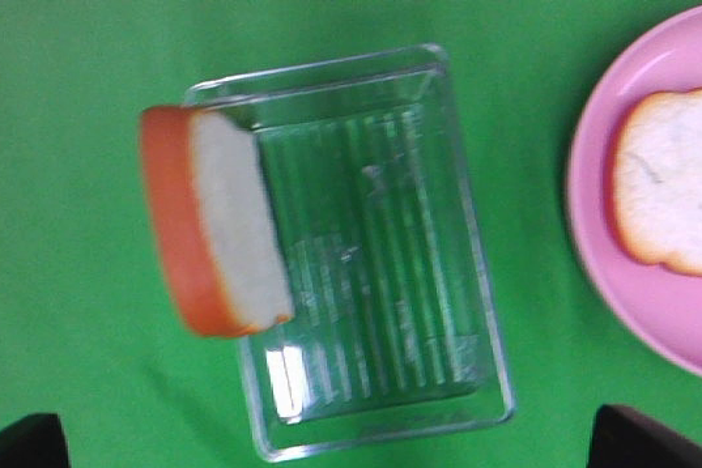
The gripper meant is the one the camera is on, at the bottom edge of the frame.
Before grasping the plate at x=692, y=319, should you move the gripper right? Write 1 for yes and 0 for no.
1
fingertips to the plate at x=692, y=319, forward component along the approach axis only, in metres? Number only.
0.24
